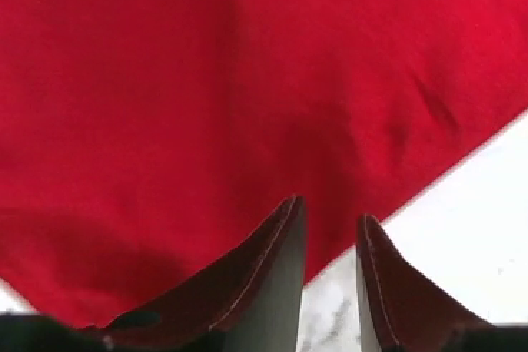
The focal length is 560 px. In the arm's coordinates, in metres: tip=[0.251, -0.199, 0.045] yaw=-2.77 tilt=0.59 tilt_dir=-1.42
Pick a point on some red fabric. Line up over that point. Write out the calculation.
Red fabric: pixel (169, 20)
Going straight down, the gripper lands at: (314, 192)
Error right in the image ≈ -0.039 m
Error up in the image ≈ 0.053 m
Image right, in the arm's axes = (cos(yaw), sin(yaw)) = (cos(-2.77), sin(-2.77)) = (-0.932, -0.363)
Image up, in the arm's axes = (-sin(yaw), cos(yaw)) = (0.363, -0.932)
Move = error right × image right + error up × image up = -0.039 × (-0.932, -0.363) + 0.053 × (0.363, -0.932) = (0.056, -0.035) m
Goal = tip + move = (0.251, -0.199) + (0.056, -0.035) = (0.307, -0.234) m
Length of the move = √(0.056² + (-0.035)²) = 0.066 m
Lined up before moving (within 0.02 m)? 0.066 ≥ 0.02, so no
